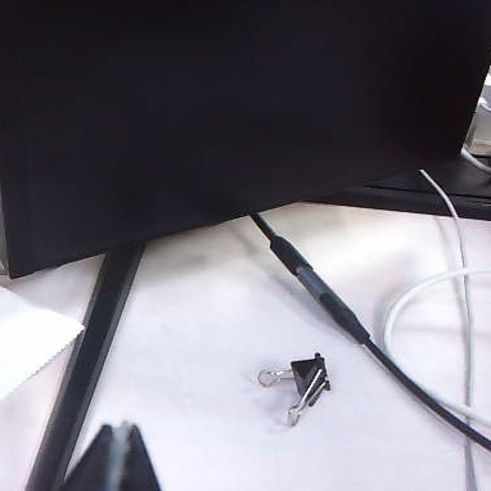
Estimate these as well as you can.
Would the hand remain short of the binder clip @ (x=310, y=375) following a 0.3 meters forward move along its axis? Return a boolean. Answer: false
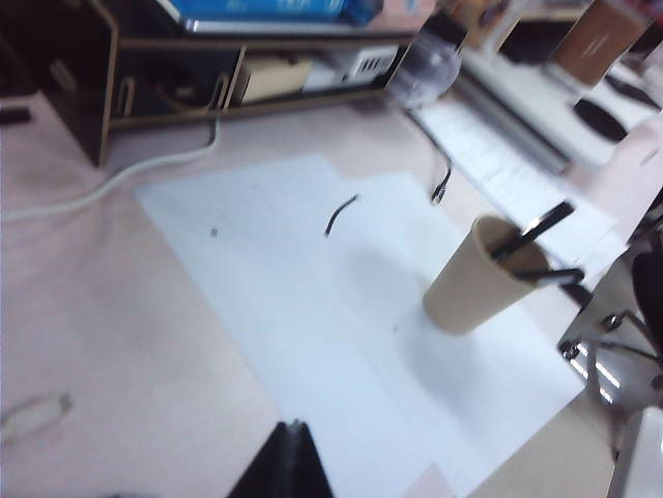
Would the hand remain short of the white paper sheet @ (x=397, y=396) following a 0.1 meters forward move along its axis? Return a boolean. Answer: true
